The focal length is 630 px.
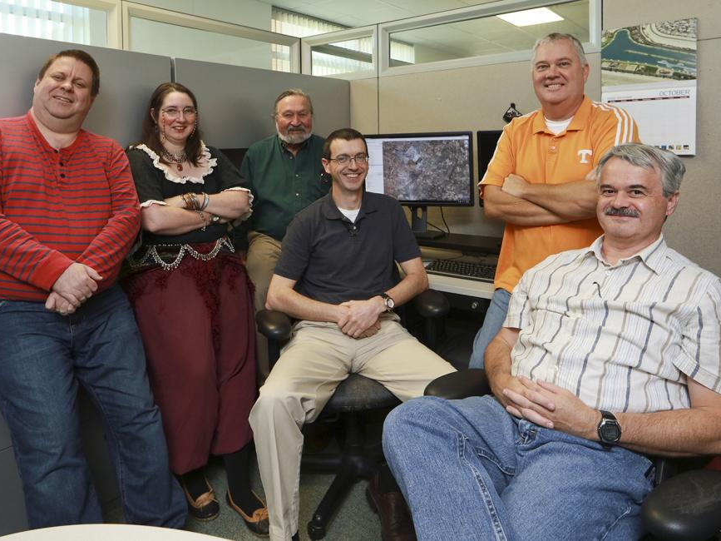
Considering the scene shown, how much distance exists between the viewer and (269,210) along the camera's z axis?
2.47 metres

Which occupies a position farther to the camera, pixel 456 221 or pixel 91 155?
pixel 456 221

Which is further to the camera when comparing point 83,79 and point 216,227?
point 216,227

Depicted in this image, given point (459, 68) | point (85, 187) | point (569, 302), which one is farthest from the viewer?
point (459, 68)

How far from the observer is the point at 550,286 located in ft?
5.07

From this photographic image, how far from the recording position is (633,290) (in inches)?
54.6

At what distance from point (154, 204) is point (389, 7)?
6.30m

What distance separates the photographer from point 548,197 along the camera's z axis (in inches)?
68.8

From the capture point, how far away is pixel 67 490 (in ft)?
5.22

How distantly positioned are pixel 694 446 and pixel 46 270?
1492mm

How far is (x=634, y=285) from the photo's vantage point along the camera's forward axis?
139cm

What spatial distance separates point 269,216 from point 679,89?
59.3 inches

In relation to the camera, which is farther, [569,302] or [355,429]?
[355,429]

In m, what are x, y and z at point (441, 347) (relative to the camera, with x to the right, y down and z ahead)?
(0.35, 0.33, 2.70)

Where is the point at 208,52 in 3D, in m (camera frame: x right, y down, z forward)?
(-1.65, -2.36, 6.84)

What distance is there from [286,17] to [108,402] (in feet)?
21.8

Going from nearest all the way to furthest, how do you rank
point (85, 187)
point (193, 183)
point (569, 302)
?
point (569, 302) → point (85, 187) → point (193, 183)

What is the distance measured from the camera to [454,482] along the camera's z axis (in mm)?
1197

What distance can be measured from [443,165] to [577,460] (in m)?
1.55

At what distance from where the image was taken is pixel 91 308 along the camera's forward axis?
174 centimetres

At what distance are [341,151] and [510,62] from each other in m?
0.92

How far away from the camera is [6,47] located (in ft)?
5.83

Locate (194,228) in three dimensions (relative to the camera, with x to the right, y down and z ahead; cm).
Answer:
(-53, -13, 199)
